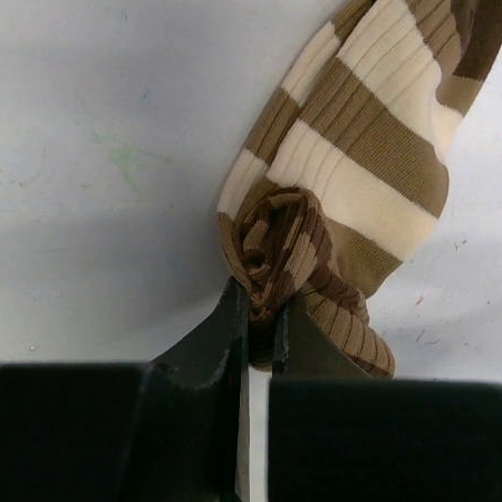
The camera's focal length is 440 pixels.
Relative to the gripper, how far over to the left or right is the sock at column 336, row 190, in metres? right 0.024m
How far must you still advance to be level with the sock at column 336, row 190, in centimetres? 4.0cm
